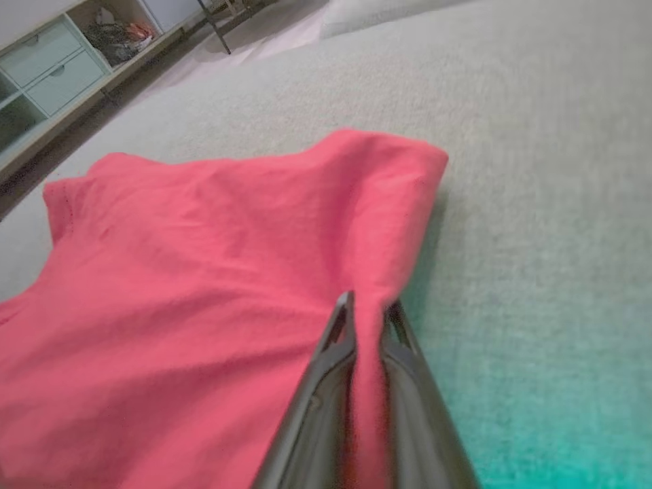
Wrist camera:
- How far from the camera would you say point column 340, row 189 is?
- About 12.1 centimetres from the camera.
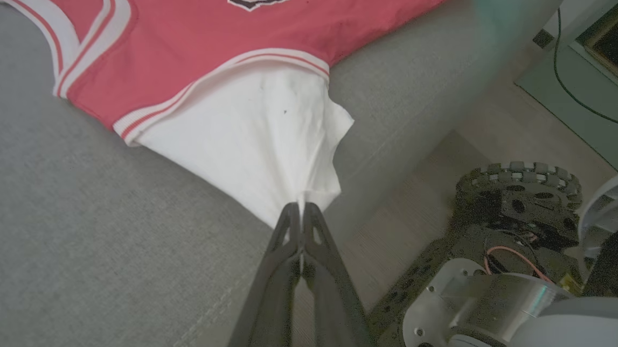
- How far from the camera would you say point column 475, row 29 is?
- About 30.9 centimetres from the camera.
